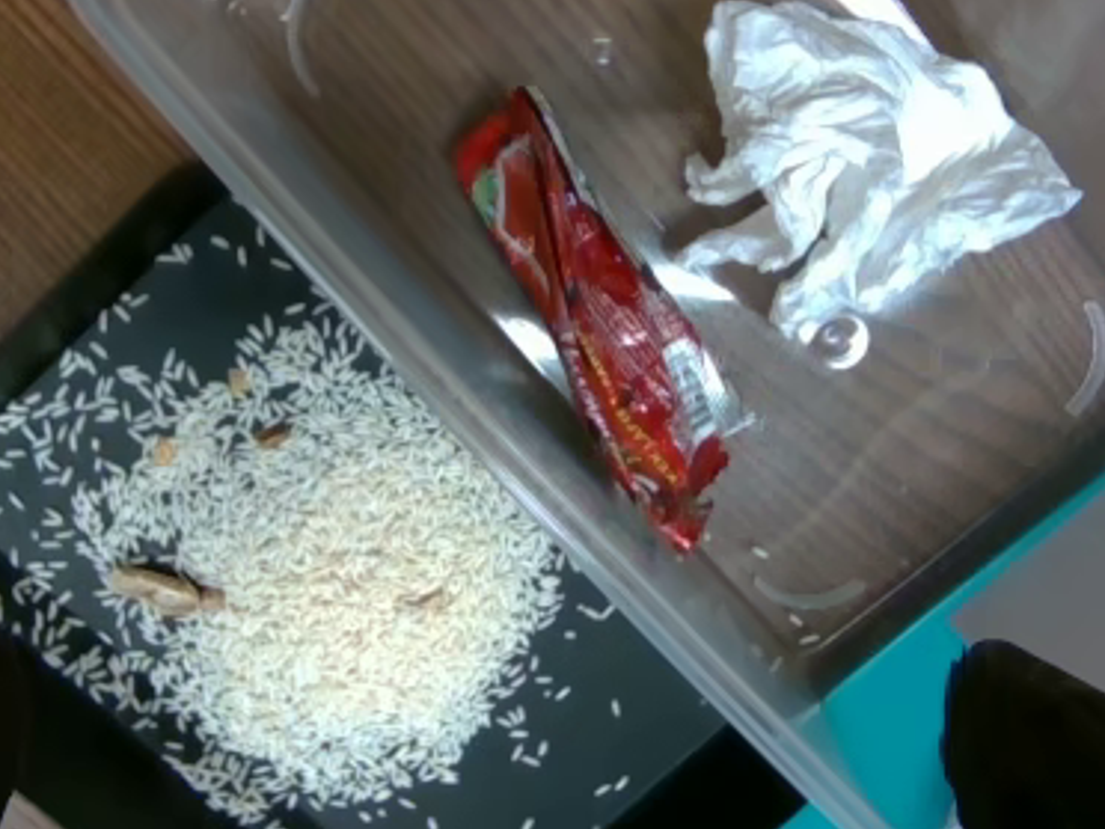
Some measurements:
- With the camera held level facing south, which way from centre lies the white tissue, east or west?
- West.
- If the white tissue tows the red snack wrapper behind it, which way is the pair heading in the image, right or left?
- Right.
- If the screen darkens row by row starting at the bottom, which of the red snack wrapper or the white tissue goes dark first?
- The red snack wrapper.
